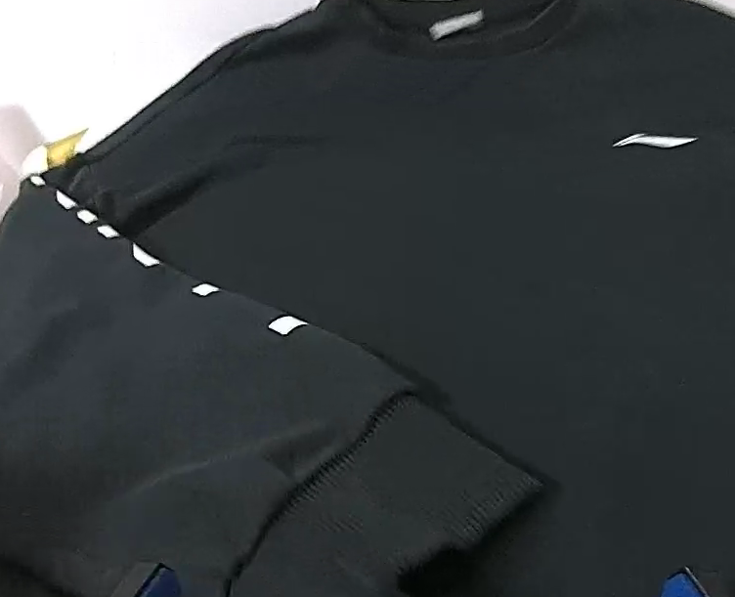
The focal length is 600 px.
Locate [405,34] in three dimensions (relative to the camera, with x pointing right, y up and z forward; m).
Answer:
(0.025, 0.206, 0.438)

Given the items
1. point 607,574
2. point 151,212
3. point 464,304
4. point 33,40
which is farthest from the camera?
point 33,40

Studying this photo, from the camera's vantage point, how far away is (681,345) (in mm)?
193

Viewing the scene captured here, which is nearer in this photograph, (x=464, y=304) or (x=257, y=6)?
(x=464, y=304)

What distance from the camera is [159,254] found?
1.088ft

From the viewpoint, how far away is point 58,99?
516 mm

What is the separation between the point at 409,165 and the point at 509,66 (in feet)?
0.436

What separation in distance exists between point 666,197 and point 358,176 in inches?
6.48

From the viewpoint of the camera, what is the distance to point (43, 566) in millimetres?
199

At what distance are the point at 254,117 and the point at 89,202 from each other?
134mm

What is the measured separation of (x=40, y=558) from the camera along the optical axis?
201mm

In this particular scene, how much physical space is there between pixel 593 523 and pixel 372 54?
37.9cm

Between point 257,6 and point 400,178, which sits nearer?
point 400,178

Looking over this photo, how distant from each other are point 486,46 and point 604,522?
350 millimetres

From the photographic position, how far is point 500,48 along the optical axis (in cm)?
40.3

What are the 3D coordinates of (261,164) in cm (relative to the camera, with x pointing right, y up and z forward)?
(-7.0, 9.0, 39.3)

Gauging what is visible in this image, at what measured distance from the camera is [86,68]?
0.495m

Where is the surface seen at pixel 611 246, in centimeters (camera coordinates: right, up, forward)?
(10.2, 2.4, 24.3)

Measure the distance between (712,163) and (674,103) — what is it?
0.302ft

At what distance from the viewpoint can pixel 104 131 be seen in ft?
1.732

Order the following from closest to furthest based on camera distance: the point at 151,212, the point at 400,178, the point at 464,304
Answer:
1. the point at 464,304
2. the point at 400,178
3. the point at 151,212

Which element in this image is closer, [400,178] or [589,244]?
[589,244]

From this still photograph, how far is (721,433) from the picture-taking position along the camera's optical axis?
0.541 feet
